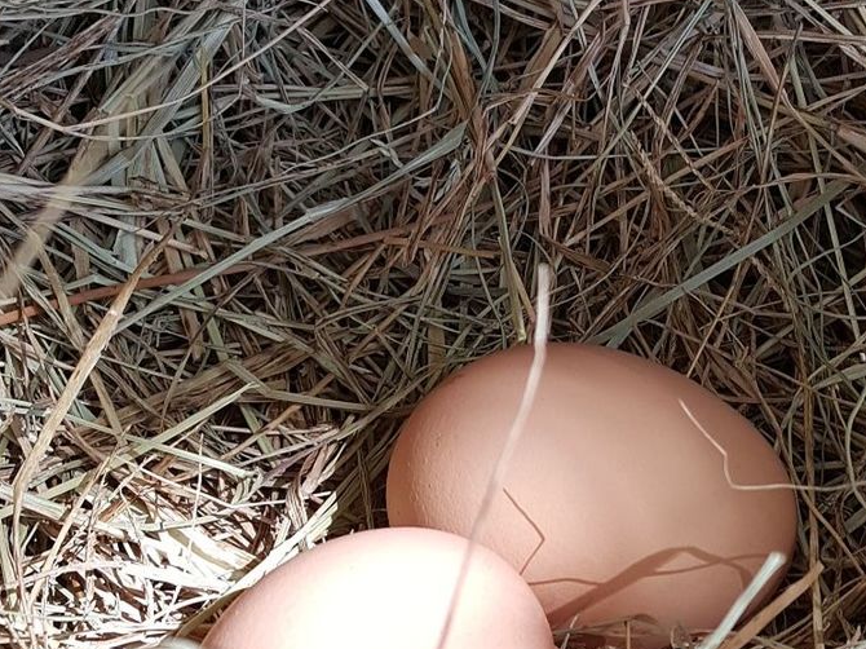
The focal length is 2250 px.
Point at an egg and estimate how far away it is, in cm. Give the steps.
Pixel: (600, 489)
Opposite edges: (406, 423), (790, 555)
Apparent size = sqrt((790 - 406)**2 + (555 - 423)**2) = 406 px
Real size ~ 5.5 cm
Depth = focal length * real size / apparent size = 2250 * 5.5 / 406 = 30.5 cm
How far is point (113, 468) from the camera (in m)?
0.329
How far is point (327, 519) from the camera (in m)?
0.334
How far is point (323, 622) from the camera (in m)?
0.287
